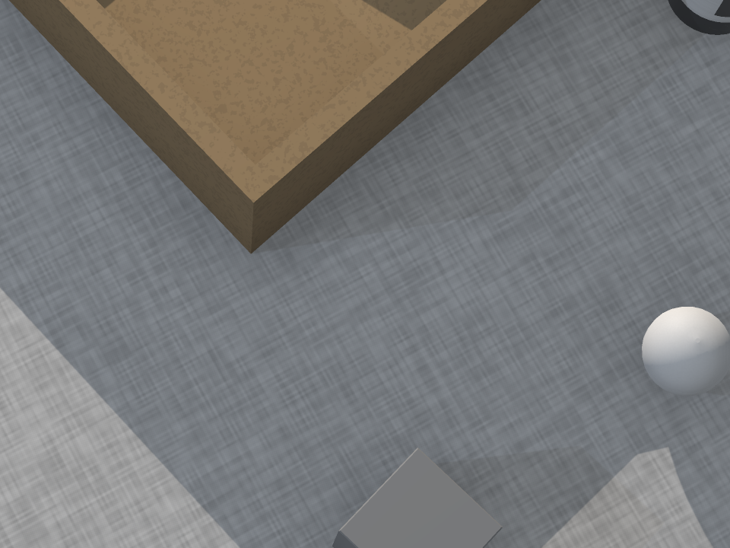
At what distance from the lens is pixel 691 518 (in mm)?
827

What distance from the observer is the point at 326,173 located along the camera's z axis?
835mm

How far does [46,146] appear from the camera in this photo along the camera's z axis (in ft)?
2.798

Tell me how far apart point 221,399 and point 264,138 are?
124 millimetres

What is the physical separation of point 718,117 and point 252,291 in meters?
0.238

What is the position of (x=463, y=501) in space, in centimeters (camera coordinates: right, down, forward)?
(4.1, 9.5, 77.3)

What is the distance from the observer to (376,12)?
880 mm

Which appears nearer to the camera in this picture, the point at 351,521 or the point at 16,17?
the point at 351,521

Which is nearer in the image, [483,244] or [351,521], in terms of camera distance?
[351,521]

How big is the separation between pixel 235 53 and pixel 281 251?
0.098m

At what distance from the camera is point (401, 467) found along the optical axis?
77.5 centimetres

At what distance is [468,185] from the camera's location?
0.863 meters

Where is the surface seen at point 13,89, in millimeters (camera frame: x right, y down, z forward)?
(-163, -85, 859)

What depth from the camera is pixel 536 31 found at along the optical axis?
887 mm

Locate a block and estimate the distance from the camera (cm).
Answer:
(418, 513), 77.0 cm

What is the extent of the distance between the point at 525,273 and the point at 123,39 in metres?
0.212

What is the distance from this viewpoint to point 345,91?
79.1 centimetres
